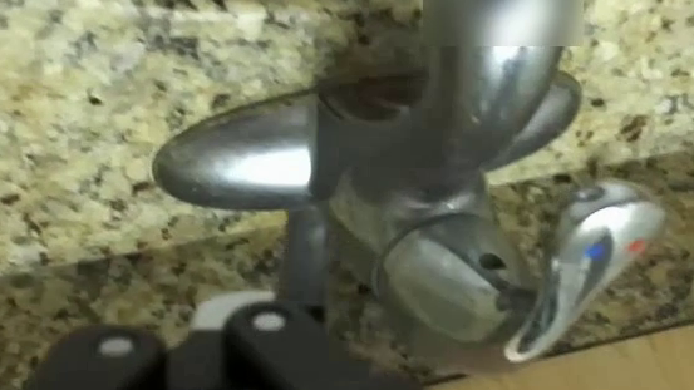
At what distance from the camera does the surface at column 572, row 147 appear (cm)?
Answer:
38.2cm.
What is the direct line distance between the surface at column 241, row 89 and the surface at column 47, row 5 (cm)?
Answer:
6.8cm.
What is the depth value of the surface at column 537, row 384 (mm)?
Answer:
334mm.
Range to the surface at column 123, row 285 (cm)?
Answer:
34.0cm.
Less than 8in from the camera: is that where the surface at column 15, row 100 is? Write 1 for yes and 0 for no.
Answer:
0
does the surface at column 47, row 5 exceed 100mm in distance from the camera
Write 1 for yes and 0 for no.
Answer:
1
